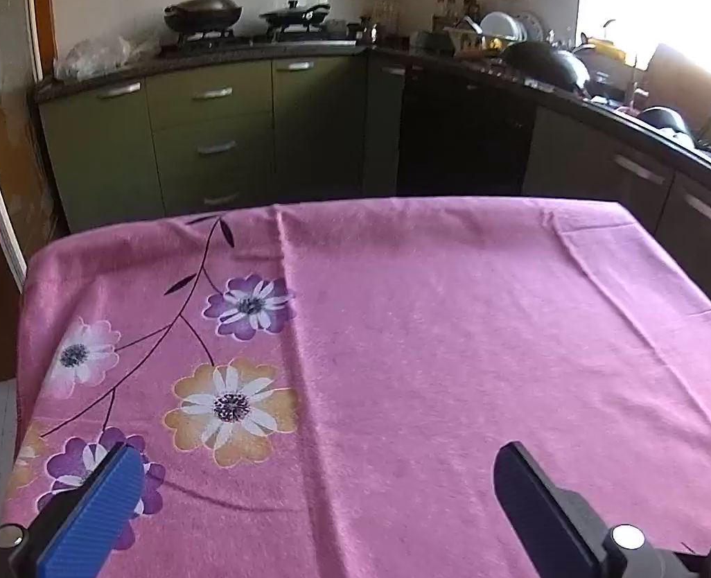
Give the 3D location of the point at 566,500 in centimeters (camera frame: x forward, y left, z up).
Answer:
(7.8, -4.8, -4.6)

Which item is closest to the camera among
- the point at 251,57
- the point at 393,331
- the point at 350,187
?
the point at 393,331

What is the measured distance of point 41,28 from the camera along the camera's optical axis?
115.1cm

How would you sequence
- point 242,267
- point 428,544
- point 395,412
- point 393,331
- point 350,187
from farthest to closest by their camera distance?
point 350,187 → point 242,267 → point 393,331 → point 395,412 → point 428,544

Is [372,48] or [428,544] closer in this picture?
[428,544]

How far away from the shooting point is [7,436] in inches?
34.86

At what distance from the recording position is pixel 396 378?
24.2 centimetres

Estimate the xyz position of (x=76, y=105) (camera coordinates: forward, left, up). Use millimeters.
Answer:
(1162, 950, 676)

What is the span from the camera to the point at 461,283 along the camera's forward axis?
32.1cm

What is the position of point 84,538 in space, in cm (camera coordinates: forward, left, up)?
(6.7, 5.8, -5.3)

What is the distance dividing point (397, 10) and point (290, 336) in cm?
226.8

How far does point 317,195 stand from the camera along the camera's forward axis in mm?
1822

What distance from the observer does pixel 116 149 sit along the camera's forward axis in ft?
4.362

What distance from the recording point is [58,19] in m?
1.264

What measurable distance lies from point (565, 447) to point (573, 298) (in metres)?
0.152

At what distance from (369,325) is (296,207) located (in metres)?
0.132

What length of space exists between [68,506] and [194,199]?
1.674 metres

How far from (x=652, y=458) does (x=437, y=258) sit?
0.740 feet

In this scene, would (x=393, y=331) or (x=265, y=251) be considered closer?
(x=393, y=331)

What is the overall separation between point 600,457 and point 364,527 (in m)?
0.140

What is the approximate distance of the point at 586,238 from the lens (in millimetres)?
387

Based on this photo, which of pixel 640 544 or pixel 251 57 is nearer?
pixel 640 544

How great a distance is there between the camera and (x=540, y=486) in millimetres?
86
